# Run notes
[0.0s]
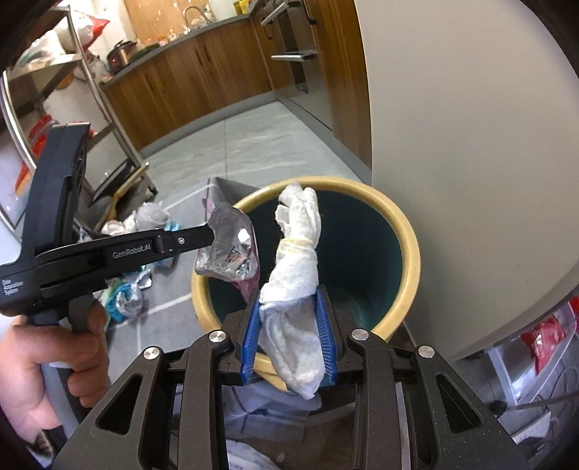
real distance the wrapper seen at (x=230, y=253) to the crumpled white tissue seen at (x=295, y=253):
0.086 metres.
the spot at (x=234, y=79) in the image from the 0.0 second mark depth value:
1.299 metres.
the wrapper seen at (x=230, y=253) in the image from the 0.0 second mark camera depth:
0.184 metres.
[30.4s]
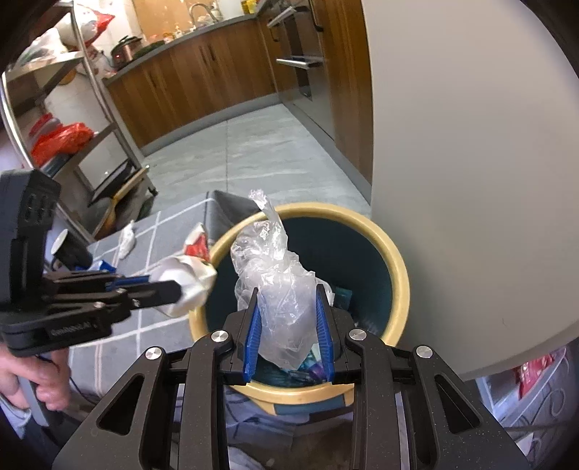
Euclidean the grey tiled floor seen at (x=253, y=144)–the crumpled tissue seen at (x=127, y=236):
0.865 metres.
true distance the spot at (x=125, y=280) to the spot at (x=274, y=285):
0.124 metres.
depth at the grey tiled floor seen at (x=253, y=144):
1.095 metres.
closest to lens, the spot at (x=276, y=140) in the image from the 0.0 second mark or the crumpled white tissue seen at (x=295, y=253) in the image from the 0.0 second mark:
The crumpled white tissue seen at (x=295, y=253) in the image from the 0.0 second mark.
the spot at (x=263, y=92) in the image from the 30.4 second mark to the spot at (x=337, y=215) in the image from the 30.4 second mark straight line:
1.576 metres.
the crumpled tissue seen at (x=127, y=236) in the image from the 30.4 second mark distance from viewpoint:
0.407 metres.
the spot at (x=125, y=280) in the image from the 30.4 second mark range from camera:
0.139 metres.
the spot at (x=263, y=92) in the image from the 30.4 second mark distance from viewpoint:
1.413 metres.
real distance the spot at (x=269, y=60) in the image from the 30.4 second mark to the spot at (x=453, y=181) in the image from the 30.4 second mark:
1.670 metres.
